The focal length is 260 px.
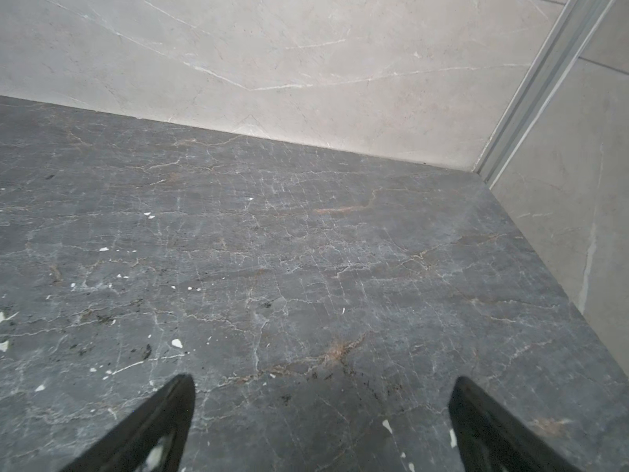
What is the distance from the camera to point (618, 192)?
11.89 inches

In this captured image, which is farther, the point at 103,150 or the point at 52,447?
the point at 103,150

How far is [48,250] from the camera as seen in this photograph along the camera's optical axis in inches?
9.57

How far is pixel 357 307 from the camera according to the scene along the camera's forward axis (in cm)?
24.0

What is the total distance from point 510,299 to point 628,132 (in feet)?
0.807

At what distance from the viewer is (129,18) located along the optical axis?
380mm

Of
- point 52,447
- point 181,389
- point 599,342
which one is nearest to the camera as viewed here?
point 181,389

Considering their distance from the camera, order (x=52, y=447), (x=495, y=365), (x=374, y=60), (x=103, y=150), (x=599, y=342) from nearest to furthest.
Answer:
(x=52, y=447), (x=495, y=365), (x=599, y=342), (x=103, y=150), (x=374, y=60)

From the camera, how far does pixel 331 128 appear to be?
463 mm

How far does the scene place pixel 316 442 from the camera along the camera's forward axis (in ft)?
0.555

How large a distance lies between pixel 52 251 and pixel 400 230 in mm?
346

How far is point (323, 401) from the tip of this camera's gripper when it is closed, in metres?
0.107

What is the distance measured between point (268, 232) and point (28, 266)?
198 mm

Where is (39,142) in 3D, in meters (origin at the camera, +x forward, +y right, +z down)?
(0.349, -0.346, -0.111)

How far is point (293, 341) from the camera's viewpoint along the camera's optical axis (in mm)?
212

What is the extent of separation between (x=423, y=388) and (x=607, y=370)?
182 millimetres

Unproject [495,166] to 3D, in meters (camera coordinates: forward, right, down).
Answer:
(0.456, 0.324, -0.117)

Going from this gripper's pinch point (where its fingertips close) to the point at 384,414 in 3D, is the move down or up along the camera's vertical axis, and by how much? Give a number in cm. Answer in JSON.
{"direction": "down", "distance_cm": 6.7}

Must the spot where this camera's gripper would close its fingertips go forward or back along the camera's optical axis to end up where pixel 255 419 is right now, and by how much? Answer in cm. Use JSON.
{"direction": "forward", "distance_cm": 7.9}

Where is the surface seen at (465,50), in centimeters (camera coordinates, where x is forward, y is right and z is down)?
(38.5, 22.8, -26.1)

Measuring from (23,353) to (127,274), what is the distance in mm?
73

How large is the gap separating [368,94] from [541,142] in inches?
10.94

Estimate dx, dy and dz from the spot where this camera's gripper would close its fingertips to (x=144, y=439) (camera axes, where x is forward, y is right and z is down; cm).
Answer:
(-2.6, -4.6, -0.2)

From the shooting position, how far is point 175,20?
379mm

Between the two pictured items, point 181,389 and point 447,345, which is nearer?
point 181,389

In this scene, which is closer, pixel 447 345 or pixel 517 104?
pixel 447 345

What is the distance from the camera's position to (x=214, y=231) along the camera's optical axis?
28.1 cm
